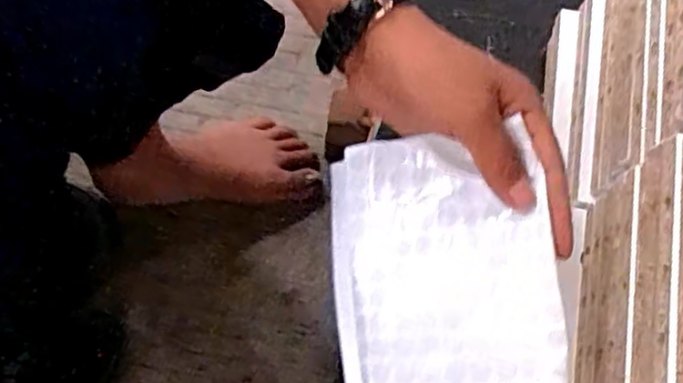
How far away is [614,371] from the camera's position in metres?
0.350

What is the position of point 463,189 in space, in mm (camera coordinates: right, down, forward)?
(59, -1, 325)

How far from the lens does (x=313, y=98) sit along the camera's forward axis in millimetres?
664

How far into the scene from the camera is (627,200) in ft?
1.191

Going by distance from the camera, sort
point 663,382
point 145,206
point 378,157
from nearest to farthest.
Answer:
point 663,382 < point 378,157 < point 145,206

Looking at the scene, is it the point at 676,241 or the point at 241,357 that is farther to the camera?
the point at 241,357

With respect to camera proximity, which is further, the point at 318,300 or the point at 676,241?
the point at 318,300

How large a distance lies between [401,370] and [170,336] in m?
0.363

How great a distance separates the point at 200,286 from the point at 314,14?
0.371 metres

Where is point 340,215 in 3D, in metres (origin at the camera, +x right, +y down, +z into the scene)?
(-0.001, 0.013, 0.356)

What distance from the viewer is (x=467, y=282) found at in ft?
1.016

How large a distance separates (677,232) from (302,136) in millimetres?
416

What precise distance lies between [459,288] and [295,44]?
434 mm

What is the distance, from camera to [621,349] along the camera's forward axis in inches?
13.65

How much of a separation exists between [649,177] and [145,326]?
1.499ft

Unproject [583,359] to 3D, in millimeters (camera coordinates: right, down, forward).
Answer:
(147, 103, 403)

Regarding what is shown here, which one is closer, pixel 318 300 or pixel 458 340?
pixel 458 340

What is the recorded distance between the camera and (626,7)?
0.406 m

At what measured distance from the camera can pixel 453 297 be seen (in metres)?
0.309

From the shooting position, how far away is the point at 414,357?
310 mm

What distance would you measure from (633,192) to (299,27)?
0.419 m

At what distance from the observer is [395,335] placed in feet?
1.037

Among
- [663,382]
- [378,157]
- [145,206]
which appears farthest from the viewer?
[145,206]
